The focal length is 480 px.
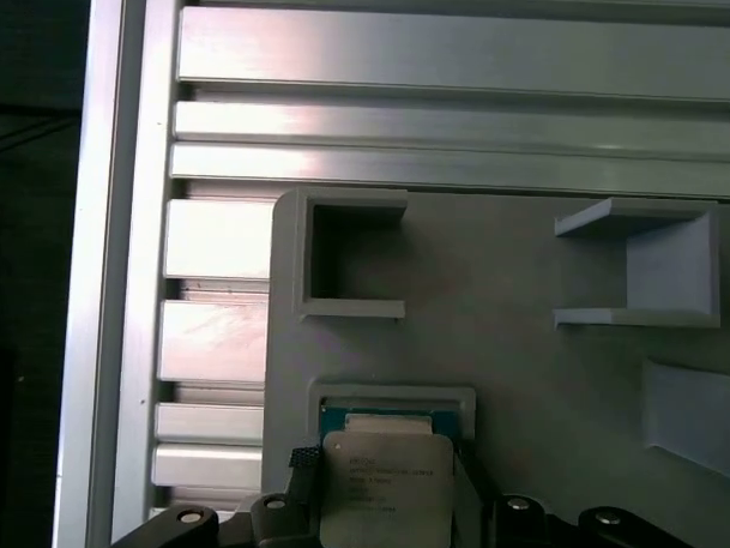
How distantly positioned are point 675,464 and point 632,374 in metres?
0.037

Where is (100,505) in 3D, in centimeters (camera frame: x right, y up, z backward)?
(-10.2, -8.9, -17.9)

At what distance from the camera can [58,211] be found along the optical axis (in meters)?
1.033

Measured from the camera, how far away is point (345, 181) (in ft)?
0.621

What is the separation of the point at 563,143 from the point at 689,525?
15.2 cm

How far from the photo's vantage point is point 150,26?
193 mm

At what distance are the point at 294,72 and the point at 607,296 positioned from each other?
151mm

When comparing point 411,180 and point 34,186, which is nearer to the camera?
point 411,180

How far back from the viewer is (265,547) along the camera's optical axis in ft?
0.294

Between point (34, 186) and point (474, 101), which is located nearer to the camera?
point (474, 101)

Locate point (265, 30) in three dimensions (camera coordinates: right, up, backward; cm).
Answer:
(-4.0, 9.9, -19.3)

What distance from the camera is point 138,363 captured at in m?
0.183

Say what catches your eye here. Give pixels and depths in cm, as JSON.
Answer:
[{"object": "cpu", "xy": [384, 491], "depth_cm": 15.0}]

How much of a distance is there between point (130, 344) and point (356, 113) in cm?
12.8

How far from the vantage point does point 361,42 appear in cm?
19.3

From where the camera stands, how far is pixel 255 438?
0.181 meters

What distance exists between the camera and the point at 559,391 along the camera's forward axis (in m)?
0.177

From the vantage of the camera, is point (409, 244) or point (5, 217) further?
point (5, 217)
